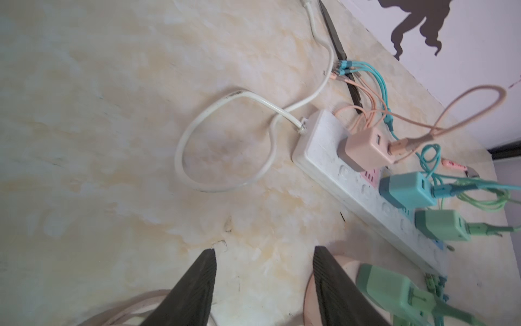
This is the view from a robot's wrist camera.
the mint green plug at x=440, y=225 separation from fingertips = 28.3 cm
end-effector offset to the boxy peach-pink plug at x=367, y=149 = 11.2 cm to the right, 0.7 cm up and 11.5 cm forward
forward end effector travel left to the long white power strip at x=324, y=152 = 13.3 cm
gripper advance to level with the teal plug at x=405, y=188 = 11.7 cm
left or right from the fingertips to the long white power strip at x=324, y=152 = right
the teal plug at x=405, y=188 offset left or right of the gripper = 17.3 cm to the right
